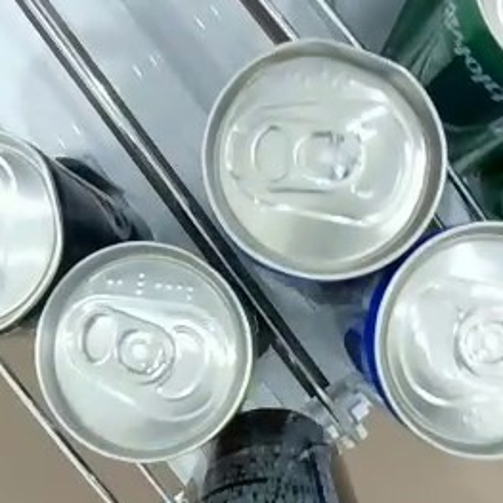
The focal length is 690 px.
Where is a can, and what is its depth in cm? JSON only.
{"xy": [322, 146], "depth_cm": 14.1}
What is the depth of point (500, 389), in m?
0.147
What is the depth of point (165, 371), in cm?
15.9
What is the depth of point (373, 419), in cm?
29.1
